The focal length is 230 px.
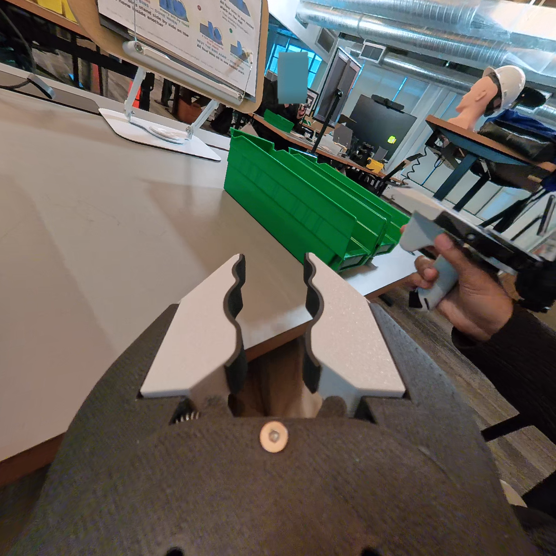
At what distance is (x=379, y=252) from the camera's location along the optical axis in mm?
459

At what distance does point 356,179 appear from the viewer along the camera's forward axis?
158.31 inches

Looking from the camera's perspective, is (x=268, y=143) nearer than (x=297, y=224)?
No

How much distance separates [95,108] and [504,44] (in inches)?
233.97

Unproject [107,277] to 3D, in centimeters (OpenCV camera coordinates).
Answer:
(-14.3, -0.1, 19.6)

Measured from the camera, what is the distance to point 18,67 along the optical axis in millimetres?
2256

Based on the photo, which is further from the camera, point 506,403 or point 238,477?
point 506,403

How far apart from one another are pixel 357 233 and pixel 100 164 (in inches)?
15.46

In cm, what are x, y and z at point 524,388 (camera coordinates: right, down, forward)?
(27.3, 12.2, 25.8)

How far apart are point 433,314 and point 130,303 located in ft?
8.555

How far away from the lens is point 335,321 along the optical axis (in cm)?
8.5

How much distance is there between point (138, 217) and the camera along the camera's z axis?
0.275 meters

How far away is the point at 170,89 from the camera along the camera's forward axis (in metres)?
4.060

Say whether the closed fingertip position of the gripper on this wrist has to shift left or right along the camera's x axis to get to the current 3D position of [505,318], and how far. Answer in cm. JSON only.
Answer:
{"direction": "right", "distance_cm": 24.8}

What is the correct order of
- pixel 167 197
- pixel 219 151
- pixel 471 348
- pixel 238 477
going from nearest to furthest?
pixel 238 477, pixel 471 348, pixel 167 197, pixel 219 151

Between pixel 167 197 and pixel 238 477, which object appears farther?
pixel 167 197

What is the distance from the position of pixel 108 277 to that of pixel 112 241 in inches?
2.08

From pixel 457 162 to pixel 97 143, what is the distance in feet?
8.231

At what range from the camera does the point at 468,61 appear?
13.406 feet

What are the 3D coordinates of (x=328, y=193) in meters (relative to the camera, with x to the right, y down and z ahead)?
(0.086, -0.143, 0.395)

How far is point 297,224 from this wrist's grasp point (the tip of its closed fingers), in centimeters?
20.2

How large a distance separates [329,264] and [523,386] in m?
0.251

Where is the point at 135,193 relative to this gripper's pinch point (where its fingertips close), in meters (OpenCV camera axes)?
(-0.190, -0.098, 0.159)

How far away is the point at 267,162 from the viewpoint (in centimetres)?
35.2

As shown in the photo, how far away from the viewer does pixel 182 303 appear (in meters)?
0.093

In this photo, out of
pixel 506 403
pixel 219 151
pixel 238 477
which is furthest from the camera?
pixel 506 403

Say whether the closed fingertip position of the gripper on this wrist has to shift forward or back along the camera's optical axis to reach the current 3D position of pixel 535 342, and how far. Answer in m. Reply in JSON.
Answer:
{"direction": "forward", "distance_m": 0.094}
